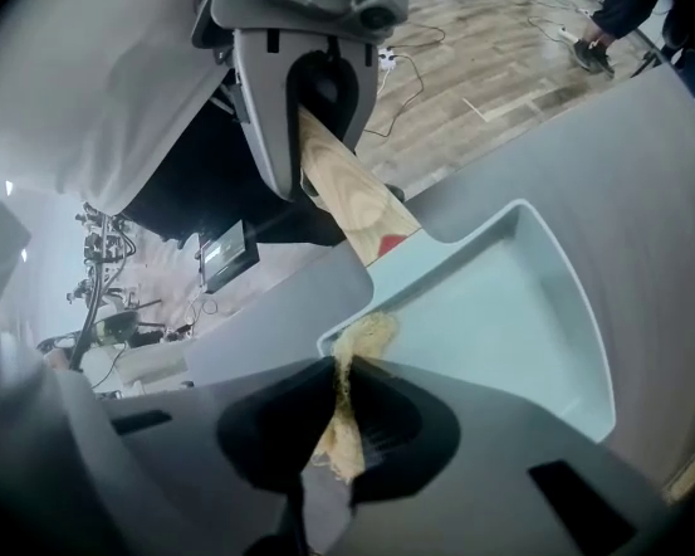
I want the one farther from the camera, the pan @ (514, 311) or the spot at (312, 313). The spot at (312, 313) is further.
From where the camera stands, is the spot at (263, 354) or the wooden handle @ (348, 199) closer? Pretty sure it's the wooden handle @ (348, 199).
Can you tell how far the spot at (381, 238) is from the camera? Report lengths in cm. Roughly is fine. It's about 11 cm away.
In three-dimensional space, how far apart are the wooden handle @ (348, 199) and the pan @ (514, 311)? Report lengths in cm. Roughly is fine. The distance is about 14 cm.
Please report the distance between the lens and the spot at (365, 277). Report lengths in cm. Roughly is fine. 15 cm or so.
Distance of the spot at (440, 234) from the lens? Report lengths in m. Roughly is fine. Roughly 0.14 m.
